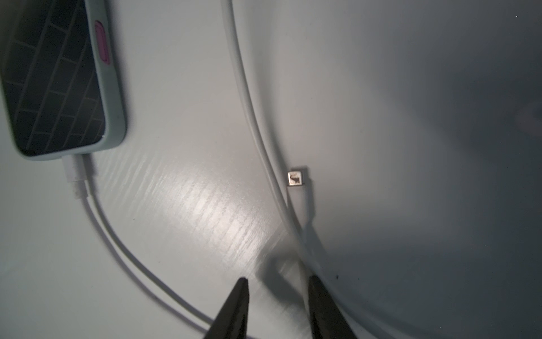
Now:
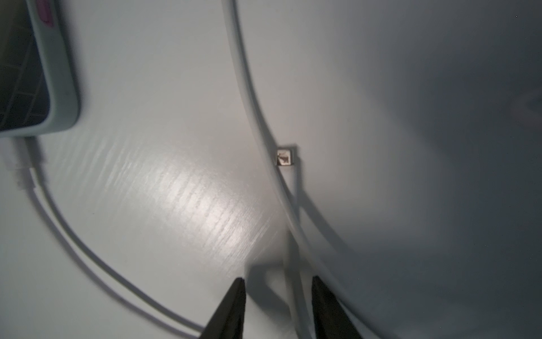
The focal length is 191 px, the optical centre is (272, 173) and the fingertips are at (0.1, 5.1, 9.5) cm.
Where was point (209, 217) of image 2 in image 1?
[234, 222]
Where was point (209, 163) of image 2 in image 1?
[234, 174]
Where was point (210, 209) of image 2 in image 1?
[235, 215]
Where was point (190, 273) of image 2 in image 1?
[216, 274]
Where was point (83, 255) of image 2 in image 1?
[124, 257]
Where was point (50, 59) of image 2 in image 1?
[107, 89]
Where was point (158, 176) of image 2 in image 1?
[189, 185]
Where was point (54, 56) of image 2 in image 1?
[109, 87]
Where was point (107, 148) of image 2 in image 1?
[147, 162]
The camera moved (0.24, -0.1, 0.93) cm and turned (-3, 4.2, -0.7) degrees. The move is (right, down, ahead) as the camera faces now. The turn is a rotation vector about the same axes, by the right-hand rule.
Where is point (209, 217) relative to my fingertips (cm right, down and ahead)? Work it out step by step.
In image 1: (234, 222)
Lens distortion: small
Without the rotation = (234, 222) rotated by (3, -4.2, 0.7) degrees = (219, 212)
Shift in x = 219 - 209 = 10 px
Pixels from centre = 219 - 272 = -53 px
Depth = (focal length * move right - pixels from centre * move ahead) / shift = (191 * 0.24 - (-53) * 0.93) / 10 = (45.84 - (-49.29)) / 10 = 95.13 / 10 = 9.5 cm
Right of the camera: about -3.1 cm
Down from the camera: about 2.0 cm
From the fingertips = (right, down, depth) - fingertips = (-3.1, 2.0, 9.5) - (0.1, 5.1, 9.5) = (-3.2, -3.1, 0.0) cm
Would closing now pinch that exact spot? no
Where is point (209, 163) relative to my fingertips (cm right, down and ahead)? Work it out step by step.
In image 1: (234, 174)
Lens distortion: small
Without the rotation = (234, 174) rotated by (3, -4.2, 0.7) degrees = (219, 163)
Shift in x = 219 - 209 = 10 px
Pixels from centre = 219 - 272 = -53 px
Depth = (focal length * move right - pixels from centre * move ahead) / shift = (191 * 0.24 - (-53) * 0.93) / 10 = (45.84 - (-49.29)) / 10 = 95.13 / 10 = 9.5 cm
Right of the camera = (x - centre x) * depth / focal length = (209 - 272) * 9.5 / 191 = -3.1 cm
Down from the camera = (y - centre y) * depth / focal length = (163 - 173) * 9.5 / 191 = -0.5 cm
From the fingertips = (right, down, depth) - fingertips = (-3.1, -0.5, 9.5) - (0.1, 5.1, 9.5) = (-3.2, -5.6, 0.0) cm
Would closing now pinch that exact spot? no
